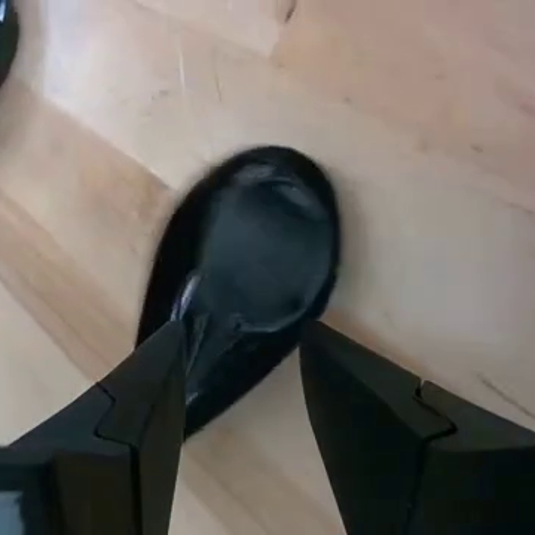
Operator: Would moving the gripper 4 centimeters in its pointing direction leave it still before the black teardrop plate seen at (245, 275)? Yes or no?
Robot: no
